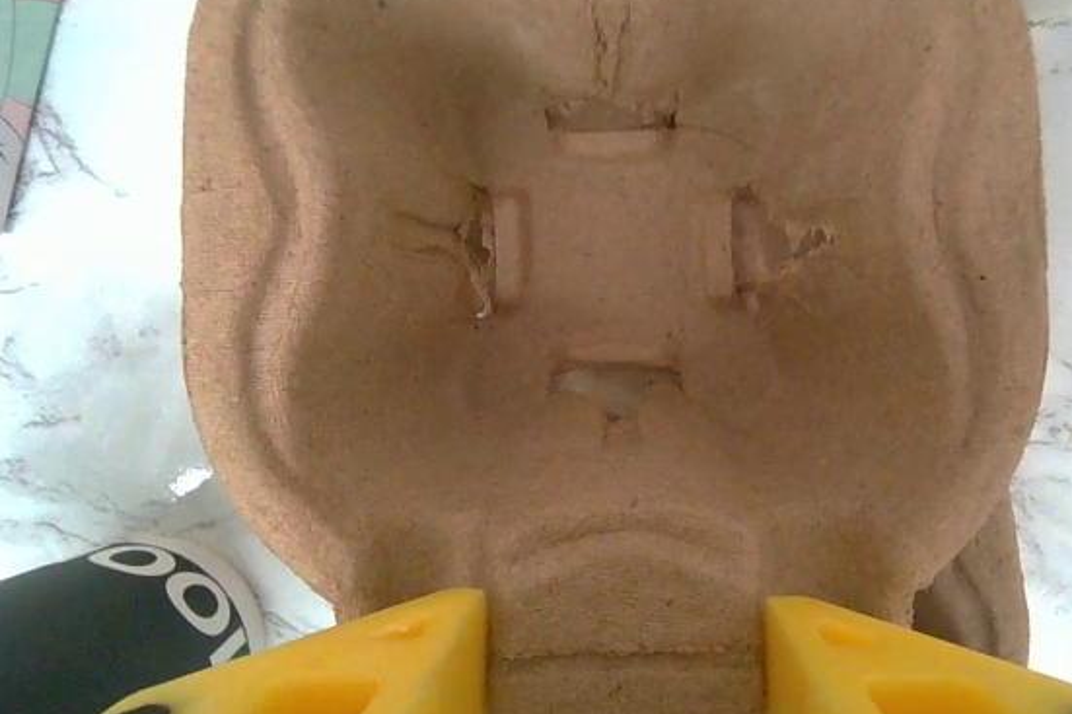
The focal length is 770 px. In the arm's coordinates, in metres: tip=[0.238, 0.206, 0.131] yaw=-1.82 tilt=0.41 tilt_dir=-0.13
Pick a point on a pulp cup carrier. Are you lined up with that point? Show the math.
Pulp cup carrier: at (625, 249)
Going straight down, the gripper lands at: (626, 626)
Error right in the image: about -0.002 m
Error up in the image: about 0.049 m
Image right, in the arm's axes = (cos(yaw), sin(yaw)) = (cos(-1.82), sin(-1.82)) = (-0.247, -0.969)
Image up, in the arm's axes = (-sin(yaw), cos(yaw)) = (0.969, -0.247)
Move = error right * image right + error up * image up = -0.002 * (-0.247, -0.969) + 0.049 * (0.969, -0.247) = (0.048, -0.010) m
Target = tip + move = (0.238, 0.206) + (0.048, -0.010) = (0.286, 0.196) m
Distance to move = sqrt(0.048^2 + (-0.010)^2) = 0.049 m
Lined up (within 0.02 m)? 0.049 >= 0.02, so no
